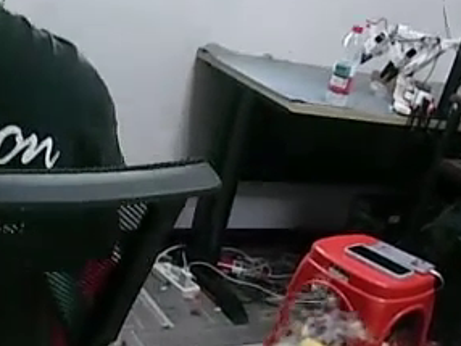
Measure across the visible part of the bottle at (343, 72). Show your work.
Physical size ≈ 21.7 cm
Edge pixels: (334, 105), (358, 25)
Size in pixels = √((358 − 334)² + (105 − 25)²) = 84 px
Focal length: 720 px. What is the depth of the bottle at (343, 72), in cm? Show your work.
Distance from the camera = focal length × physical size / size in pixels = 720 × 21.7 / 84 = 186.0 cm
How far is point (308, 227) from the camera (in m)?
2.58
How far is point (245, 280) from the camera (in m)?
2.28
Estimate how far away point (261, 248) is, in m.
2.51
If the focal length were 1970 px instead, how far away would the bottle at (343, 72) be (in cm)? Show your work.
Distance from the camera = focal length × physical size / size in pixels = 1970 × 21.7 / 84 = 508.9 cm
